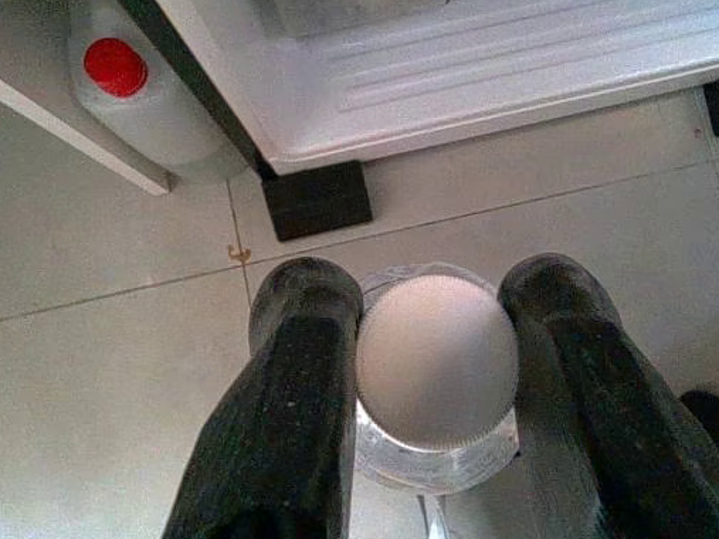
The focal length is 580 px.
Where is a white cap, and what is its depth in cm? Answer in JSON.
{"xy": [437, 356], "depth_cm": 8.7}
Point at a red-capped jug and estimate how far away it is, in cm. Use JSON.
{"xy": [131, 90], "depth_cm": 46.8}
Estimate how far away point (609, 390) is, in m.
0.07
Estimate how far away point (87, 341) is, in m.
0.68
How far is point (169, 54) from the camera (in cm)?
38.7
